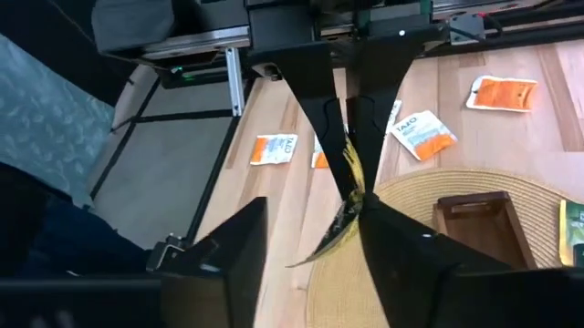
> how far up or down should you move the gripper, in its own frame, to line up on the brown wooden tray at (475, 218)? Answer in a sentence.
The gripper's vertical error to the brown wooden tray, expressed in its own frame, is 0.134 metres down.
> How far past the fingertips, in the pointing direction, is the brown wooden tray? Answer in a sentence.
Along the gripper's pointing direction, the brown wooden tray lies ahead of the fingertips by 0.214 metres.
> Relative to my gripper, is the brown wooden tray on the left or the right? Answer in a sentence.
For alignment with the brown wooden tray, the direction of travel is right.
